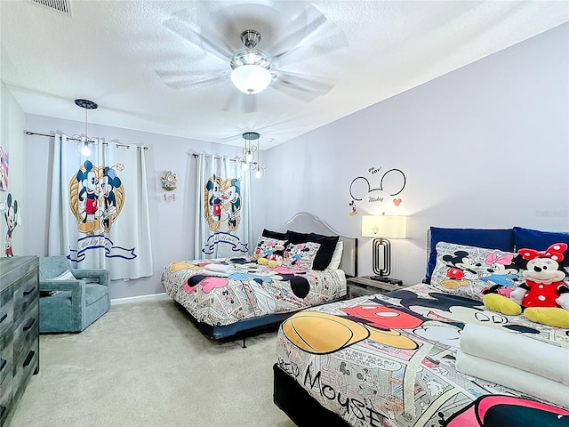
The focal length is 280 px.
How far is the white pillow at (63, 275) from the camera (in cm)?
334.8
